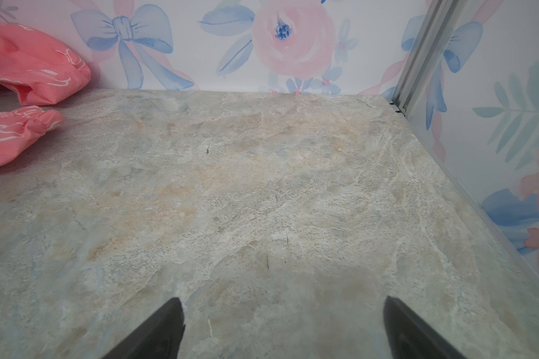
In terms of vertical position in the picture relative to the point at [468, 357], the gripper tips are further up.
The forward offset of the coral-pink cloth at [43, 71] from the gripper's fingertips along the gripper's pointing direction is 10.8 in.
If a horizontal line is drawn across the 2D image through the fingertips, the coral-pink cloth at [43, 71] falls above it.
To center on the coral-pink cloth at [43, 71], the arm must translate left.
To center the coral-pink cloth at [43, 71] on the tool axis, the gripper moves 13.1 in to the left and 3.6 in up.
